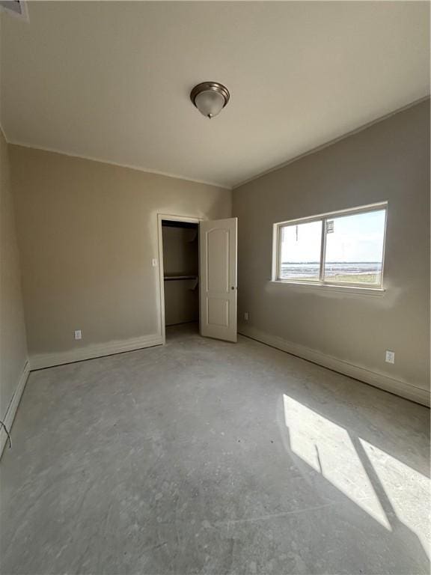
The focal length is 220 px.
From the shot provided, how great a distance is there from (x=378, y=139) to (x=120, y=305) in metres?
3.57

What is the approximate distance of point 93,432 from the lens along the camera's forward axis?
166cm

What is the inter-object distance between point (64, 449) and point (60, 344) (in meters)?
1.63

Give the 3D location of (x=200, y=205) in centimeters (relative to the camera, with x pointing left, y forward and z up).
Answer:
(26, 371, 140)

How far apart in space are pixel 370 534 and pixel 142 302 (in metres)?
3.11

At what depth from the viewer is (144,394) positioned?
2.14 metres

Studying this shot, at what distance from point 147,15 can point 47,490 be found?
2716mm

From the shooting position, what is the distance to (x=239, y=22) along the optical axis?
4.09 ft

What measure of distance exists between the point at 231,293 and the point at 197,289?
5.34ft

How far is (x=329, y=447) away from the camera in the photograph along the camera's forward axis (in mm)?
1507

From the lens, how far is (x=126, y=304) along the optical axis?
126 inches

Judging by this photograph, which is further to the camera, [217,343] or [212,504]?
[217,343]

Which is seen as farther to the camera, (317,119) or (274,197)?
(274,197)

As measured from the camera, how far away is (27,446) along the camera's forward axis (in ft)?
5.01

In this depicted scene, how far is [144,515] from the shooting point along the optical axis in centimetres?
110

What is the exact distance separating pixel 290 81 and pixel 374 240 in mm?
1654

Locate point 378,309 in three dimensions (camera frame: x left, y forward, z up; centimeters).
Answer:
(-166, 221, -22)

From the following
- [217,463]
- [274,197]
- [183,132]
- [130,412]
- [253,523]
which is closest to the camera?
[253,523]

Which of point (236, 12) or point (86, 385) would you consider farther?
point (86, 385)

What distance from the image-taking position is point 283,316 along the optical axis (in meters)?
3.21

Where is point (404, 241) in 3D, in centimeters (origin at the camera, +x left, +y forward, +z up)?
(-174, 201, 42)

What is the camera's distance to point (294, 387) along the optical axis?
7.38 feet

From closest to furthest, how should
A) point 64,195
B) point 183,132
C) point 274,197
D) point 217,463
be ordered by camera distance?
point 217,463 → point 183,132 → point 64,195 → point 274,197
